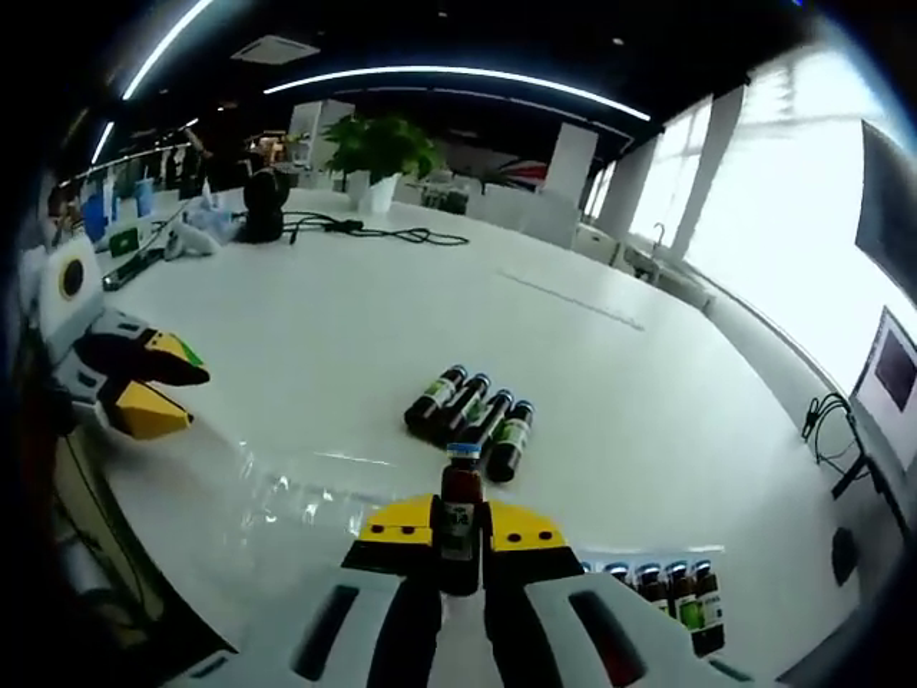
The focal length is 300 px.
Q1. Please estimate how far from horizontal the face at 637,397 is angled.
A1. ~0 degrees

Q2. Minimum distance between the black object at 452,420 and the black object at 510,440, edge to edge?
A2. ~1.8 centimetres

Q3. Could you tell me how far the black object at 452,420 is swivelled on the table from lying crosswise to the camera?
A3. ~59 degrees

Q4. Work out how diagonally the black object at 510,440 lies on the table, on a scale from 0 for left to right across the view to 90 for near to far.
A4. ~65 degrees

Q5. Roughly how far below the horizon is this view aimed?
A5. ~31 degrees

